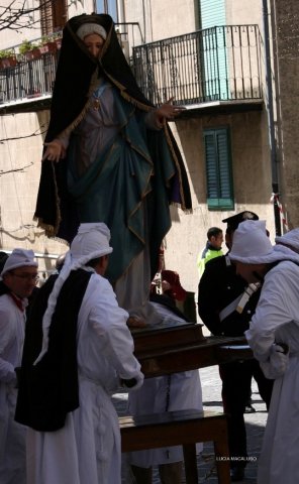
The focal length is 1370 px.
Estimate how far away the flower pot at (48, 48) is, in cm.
2556.2
